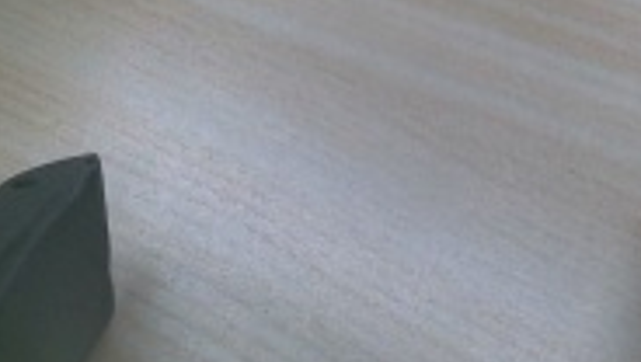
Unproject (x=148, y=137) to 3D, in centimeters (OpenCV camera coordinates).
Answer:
(-2.6, -0.7, 11.5)

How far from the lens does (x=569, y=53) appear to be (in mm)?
120

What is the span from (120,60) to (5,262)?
0.06 meters

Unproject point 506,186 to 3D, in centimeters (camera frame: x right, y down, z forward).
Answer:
(2.7, 0.1, 11.0)

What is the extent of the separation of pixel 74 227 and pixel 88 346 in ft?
0.07

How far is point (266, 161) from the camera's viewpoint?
0.371 feet

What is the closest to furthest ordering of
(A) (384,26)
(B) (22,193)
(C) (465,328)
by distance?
(B) (22,193)
(C) (465,328)
(A) (384,26)

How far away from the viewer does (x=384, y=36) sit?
12.2 centimetres

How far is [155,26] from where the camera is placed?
0.12m

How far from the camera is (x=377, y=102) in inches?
4.60

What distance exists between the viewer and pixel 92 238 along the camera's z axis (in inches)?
3.37

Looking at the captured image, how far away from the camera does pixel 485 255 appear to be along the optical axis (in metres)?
0.11

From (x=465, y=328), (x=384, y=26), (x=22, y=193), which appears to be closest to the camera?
(x=22, y=193)

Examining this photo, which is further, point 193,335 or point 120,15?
point 120,15

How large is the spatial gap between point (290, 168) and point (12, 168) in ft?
0.14

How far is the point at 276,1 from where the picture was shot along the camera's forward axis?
0.12 meters

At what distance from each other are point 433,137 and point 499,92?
13 millimetres

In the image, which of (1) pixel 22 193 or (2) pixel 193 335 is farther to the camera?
(2) pixel 193 335

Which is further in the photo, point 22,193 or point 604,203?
point 604,203

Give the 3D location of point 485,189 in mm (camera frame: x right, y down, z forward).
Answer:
(24, 1, 110)

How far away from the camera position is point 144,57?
0.12m

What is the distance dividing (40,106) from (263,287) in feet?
0.15

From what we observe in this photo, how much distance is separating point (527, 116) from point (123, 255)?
63 mm
